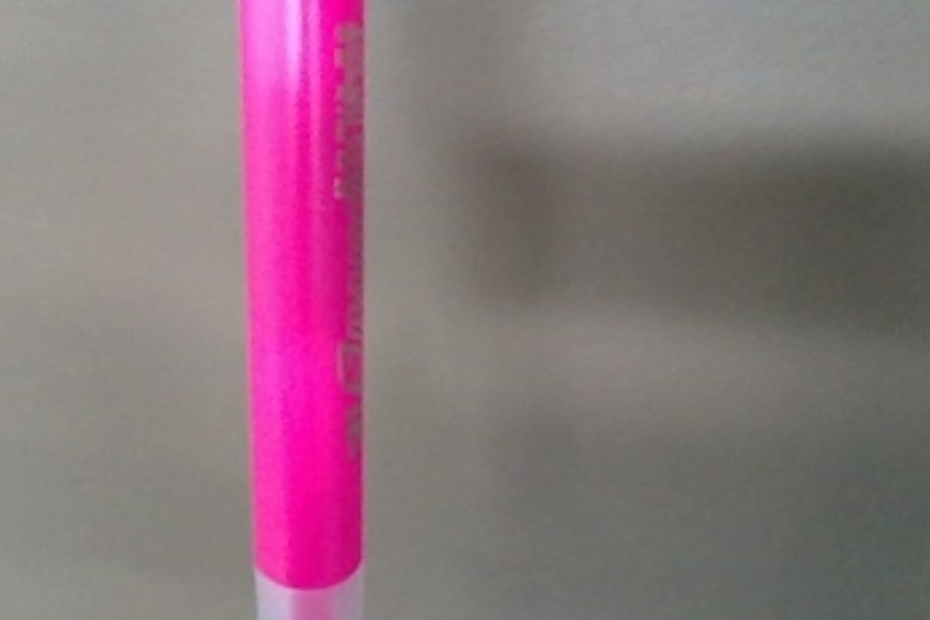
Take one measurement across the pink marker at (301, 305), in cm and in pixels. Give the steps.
Physical size ≈ 1.3 cm
Endpoints: (249, 305), (362, 305)
Size in the image = 362 - 249 = 113 px
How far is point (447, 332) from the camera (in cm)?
19.7
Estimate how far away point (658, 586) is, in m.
0.205
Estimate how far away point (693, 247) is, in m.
0.179
